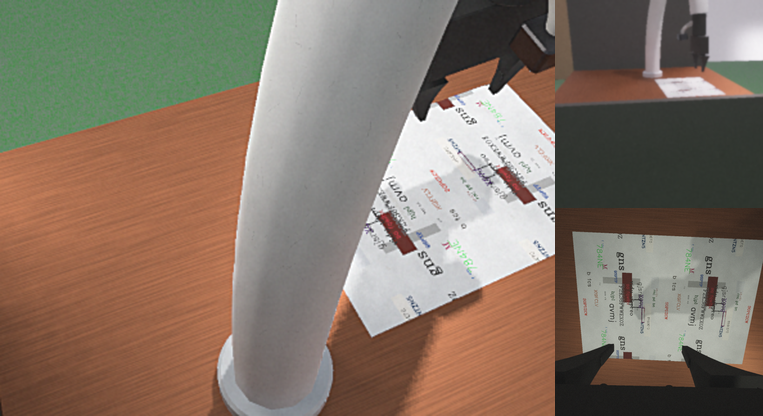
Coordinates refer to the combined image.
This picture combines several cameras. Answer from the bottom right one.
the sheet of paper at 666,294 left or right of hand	Right
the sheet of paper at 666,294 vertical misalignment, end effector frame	Up 6.3 centimeters
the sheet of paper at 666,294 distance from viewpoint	17.6 centimeters
